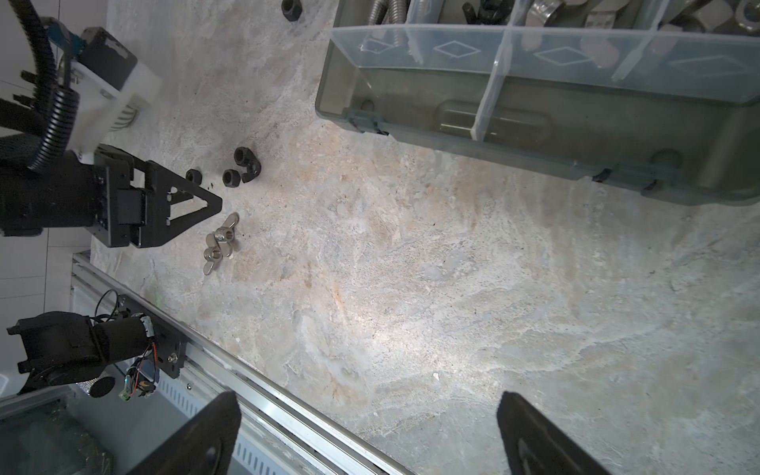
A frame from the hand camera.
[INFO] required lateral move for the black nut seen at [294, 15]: left
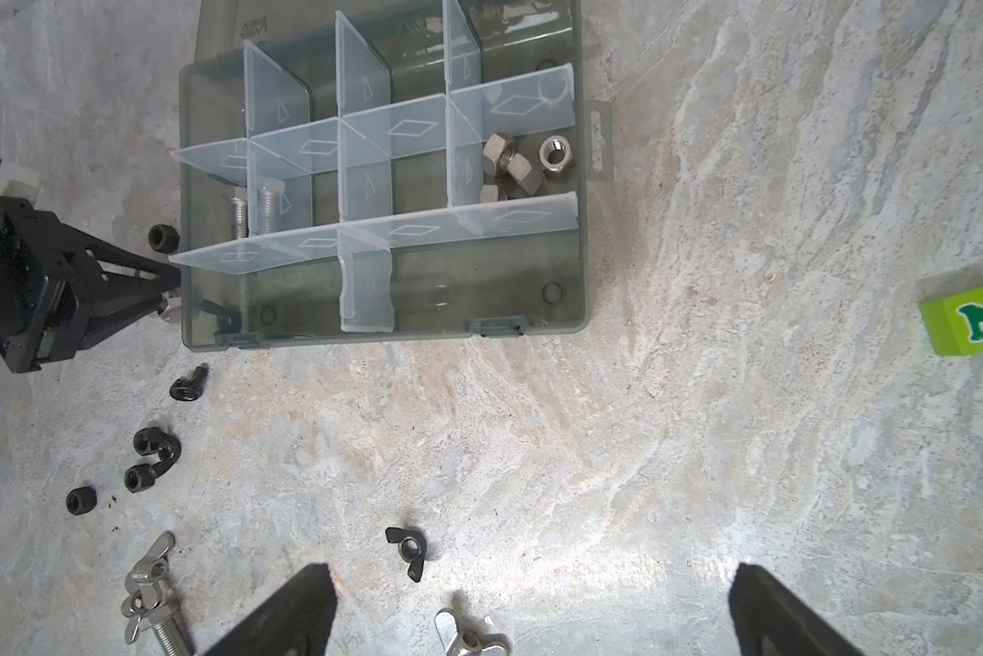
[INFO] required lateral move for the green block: right
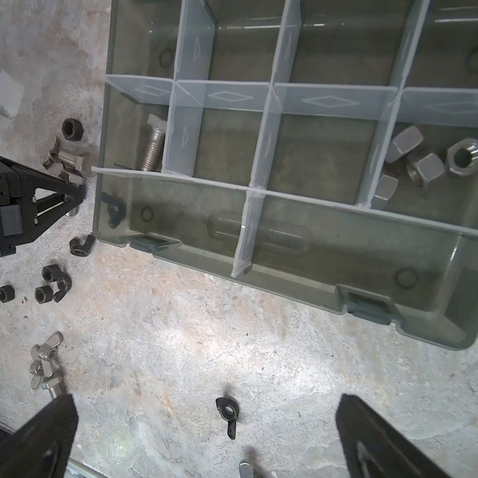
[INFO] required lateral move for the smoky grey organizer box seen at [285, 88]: right
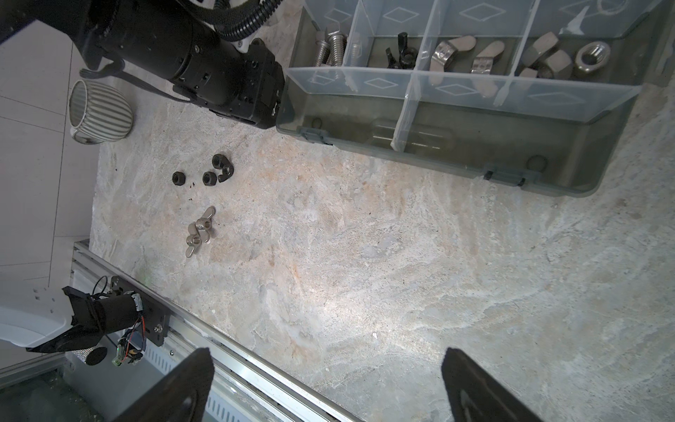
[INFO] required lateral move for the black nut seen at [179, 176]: left
